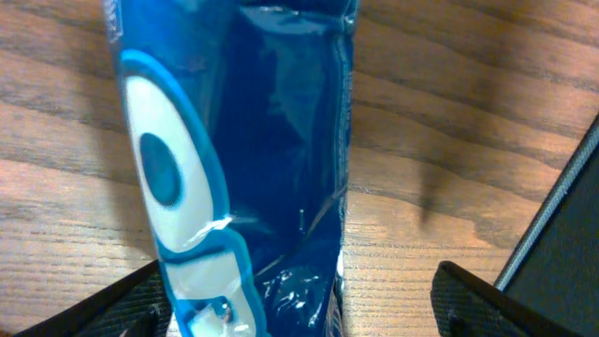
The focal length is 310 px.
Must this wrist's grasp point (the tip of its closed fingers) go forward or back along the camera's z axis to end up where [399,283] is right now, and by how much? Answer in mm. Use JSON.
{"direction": "forward", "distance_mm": 22}

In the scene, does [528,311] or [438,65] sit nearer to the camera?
[528,311]

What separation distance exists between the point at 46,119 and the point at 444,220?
0.124 m

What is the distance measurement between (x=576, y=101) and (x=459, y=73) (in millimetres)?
44

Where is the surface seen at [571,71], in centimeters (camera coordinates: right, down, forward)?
(8.2, -3.0, 9.2)

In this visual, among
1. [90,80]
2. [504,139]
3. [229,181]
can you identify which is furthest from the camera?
[504,139]

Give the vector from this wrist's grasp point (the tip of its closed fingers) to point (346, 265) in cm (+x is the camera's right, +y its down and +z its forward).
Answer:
(1.7, 0.1, 1.5)

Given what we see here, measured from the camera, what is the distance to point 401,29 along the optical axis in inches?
3.17

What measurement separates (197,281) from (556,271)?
0.122 meters

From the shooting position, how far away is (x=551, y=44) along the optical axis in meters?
0.088

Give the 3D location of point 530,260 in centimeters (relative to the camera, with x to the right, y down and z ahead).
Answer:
(8.8, 3.5, 11.7)

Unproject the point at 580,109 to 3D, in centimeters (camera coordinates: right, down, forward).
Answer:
(9.0, -2.0, 9.8)

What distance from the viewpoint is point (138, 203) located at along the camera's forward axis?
0.294ft

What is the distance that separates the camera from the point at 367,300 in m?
0.119

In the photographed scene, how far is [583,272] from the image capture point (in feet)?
0.329

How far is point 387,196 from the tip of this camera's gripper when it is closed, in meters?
0.039

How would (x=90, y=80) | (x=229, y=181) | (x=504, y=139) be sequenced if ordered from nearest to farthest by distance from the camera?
(x=229, y=181)
(x=90, y=80)
(x=504, y=139)

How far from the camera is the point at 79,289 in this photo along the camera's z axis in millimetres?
99

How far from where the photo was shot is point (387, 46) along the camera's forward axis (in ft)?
0.268

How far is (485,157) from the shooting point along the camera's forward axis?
0.329 feet

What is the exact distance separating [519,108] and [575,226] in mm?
48

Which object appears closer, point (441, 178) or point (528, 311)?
point (528, 311)

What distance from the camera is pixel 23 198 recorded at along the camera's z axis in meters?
0.084

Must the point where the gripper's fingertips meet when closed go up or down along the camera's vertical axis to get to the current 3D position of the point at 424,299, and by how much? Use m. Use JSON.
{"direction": "down", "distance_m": 0.019}

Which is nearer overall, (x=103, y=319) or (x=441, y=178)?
(x=103, y=319)

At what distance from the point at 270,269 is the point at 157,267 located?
5.1cm

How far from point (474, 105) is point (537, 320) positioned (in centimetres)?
6.0
